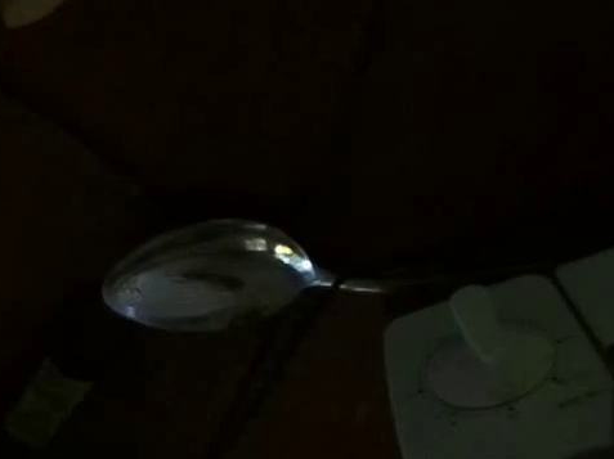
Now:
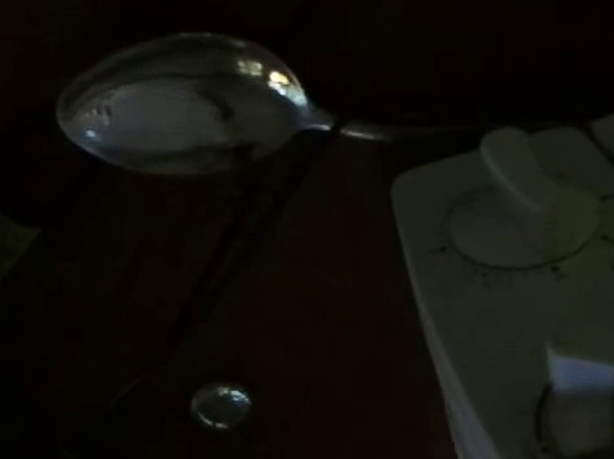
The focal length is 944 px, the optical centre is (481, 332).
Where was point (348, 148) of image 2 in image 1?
[348, 300]
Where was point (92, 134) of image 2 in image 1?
[129, 308]
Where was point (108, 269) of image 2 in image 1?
[150, 408]
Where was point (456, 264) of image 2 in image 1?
[429, 404]
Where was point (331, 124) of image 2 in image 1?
[332, 281]
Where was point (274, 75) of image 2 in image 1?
[279, 248]
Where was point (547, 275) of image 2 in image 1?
[503, 414]
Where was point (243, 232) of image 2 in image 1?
[263, 372]
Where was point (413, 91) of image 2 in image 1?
[403, 248]
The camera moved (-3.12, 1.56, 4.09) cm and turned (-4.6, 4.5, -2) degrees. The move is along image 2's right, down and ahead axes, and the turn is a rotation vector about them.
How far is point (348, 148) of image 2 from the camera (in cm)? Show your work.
Match in image 1: (348, 300)
Lens distortion: small
With the camera's turn undone = (348, 300) rotated by (4.6, -4.5, 2) degrees = (273, 217)
Parallax in x = 273 − 348 = -75 px
Pixels from centre = 273 − 481 = -208 px
Depth = (focal length × move right − pixels from centre × move ahead) / parallax = (944 × (-3.12) − (-208) × 4.09) / (-75) = (-2945.28 − (-850.72)) / (-75) = -2094.56 / (-75) = 27.9 cm
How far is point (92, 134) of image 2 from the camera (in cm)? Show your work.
Match in image 1: (129, 308)
Lens distortion: small
With the camera's turn undone = (129, 308) rotated by (4.6, -4.5, 2) degrees = (42, 216)
Parallax in y = 216 − 134 = 82 px
Pixels from centre = 216 − 332 = -116 px
Depth = (focal length × move down − pixels from centre × move ahead) / parallax = (944 × 1.56 − (-116) × 4.09) / 82 = (1472.64 − (-474.44)) / 82 = 1947.08 / 82 = 23.7 cm
